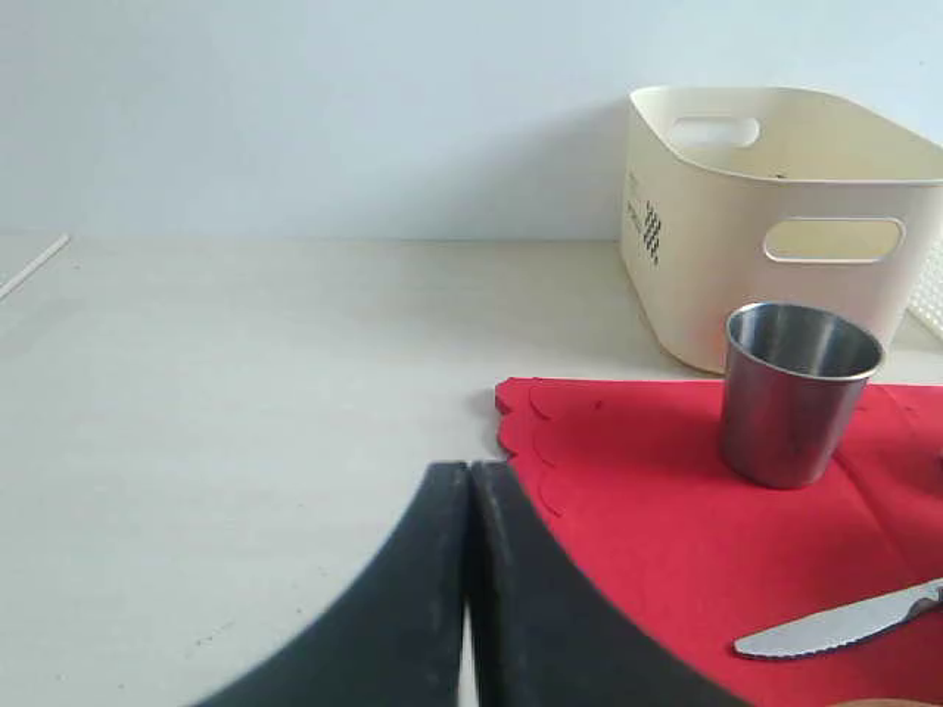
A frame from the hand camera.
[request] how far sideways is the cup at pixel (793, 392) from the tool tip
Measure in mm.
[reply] 158 millimetres to the right
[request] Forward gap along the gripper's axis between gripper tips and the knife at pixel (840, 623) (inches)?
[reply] 5.8 inches
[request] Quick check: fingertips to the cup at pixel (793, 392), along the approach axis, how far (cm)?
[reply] 22.3 centimetres
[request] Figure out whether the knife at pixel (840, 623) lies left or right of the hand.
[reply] right
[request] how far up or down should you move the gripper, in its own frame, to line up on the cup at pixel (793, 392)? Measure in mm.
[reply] 87 millimetres down
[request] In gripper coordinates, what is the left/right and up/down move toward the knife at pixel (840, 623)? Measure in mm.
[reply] 157 millimetres to the right and 160 millimetres down
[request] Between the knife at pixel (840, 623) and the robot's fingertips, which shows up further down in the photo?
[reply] the knife at pixel (840, 623)
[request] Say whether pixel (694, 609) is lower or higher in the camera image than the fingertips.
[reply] lower
